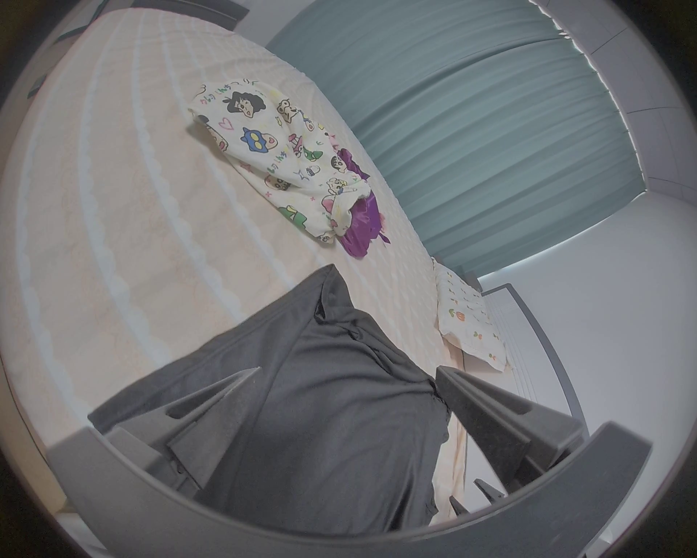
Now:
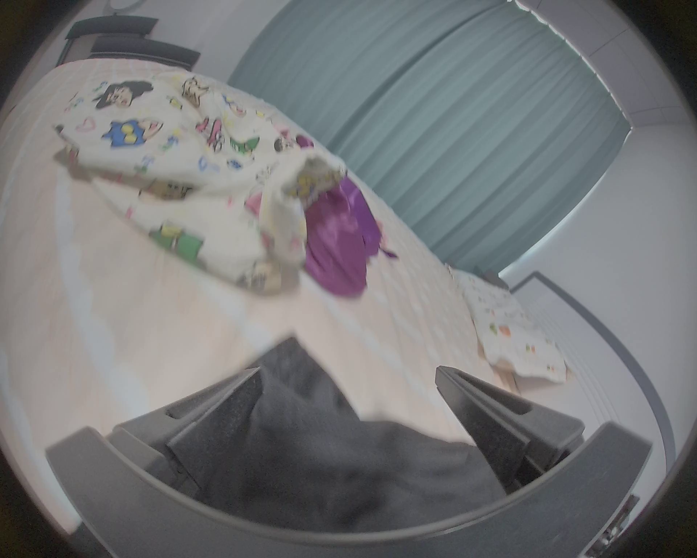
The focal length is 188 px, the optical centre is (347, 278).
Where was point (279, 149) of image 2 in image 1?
[334, 166]
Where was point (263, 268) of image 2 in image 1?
[327, 235]
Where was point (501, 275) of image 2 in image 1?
[480, 279]
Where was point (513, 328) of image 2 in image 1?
[468, 317]
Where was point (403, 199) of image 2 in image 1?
[411, 191]
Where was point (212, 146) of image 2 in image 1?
[296, 154]
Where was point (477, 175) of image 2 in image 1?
[482, 187]
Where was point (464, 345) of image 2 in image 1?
[423, 313]
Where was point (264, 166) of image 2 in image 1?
[328, 179]
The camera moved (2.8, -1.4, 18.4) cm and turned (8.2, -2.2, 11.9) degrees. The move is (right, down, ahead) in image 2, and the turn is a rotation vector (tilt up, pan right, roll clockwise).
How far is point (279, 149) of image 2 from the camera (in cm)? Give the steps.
Same point in image 1: (334, 166)
Lens distortion: too large to triangulate
Depth ≈ 19.4 cm
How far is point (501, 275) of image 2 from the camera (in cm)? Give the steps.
Same point in image 1: (480, 279)
Lens distortion: too large to triangulate
Depth ≈ 116.8 cm
